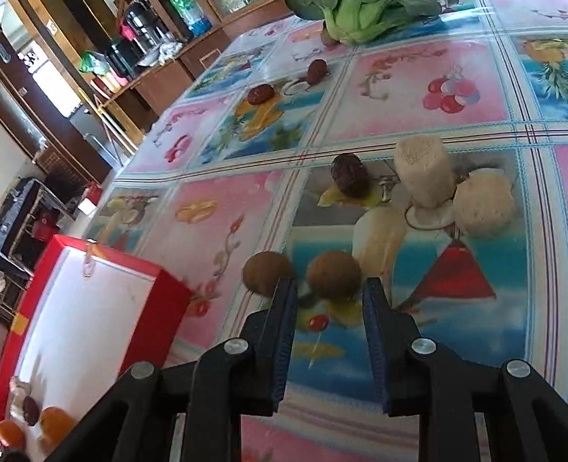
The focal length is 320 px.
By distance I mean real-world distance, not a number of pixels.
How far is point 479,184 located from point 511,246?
0.030 meters

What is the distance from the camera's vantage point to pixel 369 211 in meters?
0.157

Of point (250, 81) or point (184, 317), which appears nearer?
point (184, 317)

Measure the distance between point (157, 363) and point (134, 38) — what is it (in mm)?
1804

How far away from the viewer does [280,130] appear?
0.251 meters

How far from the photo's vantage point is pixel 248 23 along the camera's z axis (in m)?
1.122

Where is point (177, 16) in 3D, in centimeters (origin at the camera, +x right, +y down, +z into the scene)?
(-55.1, -99.4, 119.8)

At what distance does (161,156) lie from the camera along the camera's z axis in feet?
1.168

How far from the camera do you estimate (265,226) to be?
0.631 feet

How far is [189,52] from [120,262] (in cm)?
132.6

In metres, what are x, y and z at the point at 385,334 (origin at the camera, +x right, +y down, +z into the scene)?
(0.028, 0.030, 0.084)

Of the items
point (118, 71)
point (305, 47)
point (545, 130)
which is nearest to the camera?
point (545, 130)

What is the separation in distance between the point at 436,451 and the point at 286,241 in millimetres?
140

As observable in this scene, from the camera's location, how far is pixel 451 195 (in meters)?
0.133

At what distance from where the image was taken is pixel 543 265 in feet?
0.308

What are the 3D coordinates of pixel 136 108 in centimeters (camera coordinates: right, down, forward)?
(-101.4, -78.2, 184.4)

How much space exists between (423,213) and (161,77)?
1554 mm

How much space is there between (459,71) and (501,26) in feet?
0.305

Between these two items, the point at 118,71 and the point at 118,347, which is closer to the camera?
the point at 118,347

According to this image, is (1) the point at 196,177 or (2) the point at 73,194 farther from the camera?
(2) the point at 73,194

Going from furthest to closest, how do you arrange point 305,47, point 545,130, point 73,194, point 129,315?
point 73,194
point 305,47
point 129,315
point 545,130

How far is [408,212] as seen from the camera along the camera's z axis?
0.472 ft

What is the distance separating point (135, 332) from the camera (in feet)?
0.509
